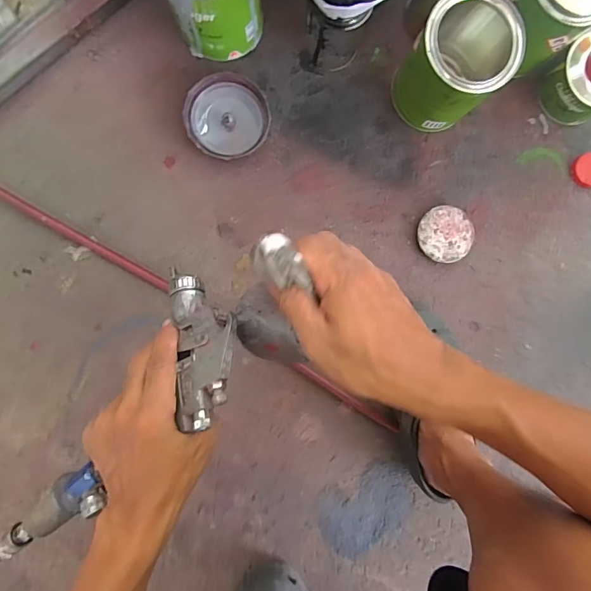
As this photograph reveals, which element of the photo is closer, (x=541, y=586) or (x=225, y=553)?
(x=541, y=586)

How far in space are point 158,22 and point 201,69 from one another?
0.250 ft

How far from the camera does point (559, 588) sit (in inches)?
8.55

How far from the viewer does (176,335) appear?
0.35 meters

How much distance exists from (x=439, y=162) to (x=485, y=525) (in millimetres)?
443

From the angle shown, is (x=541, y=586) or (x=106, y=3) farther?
(x=106, y=3)

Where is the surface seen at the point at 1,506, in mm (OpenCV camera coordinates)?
(-392, 282, 575)

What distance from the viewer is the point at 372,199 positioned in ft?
1.83

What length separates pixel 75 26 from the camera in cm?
51.5

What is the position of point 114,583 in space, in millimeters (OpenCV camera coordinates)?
(-126, 203, 299)

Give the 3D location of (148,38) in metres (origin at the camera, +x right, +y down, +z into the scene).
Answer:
(-0.190, -0.336, 0.535)

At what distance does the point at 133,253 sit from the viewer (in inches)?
21.72

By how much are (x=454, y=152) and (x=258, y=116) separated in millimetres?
276

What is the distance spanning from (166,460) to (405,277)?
0.39 m

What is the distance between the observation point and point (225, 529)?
1.911 ft

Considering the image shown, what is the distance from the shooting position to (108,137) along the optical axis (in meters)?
0.54

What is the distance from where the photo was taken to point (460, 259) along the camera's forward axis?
554mm

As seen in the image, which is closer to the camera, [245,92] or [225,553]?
[245,92]

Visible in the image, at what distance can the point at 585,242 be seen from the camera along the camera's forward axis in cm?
56.8

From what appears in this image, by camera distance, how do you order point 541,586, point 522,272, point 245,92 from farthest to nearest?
point 522,272
point 245,92
point 541,586

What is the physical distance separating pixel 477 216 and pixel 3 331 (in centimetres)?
65.8

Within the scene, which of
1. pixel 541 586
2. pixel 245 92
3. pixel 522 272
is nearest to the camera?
pixel 541 586

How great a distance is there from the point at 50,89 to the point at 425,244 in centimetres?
52.7
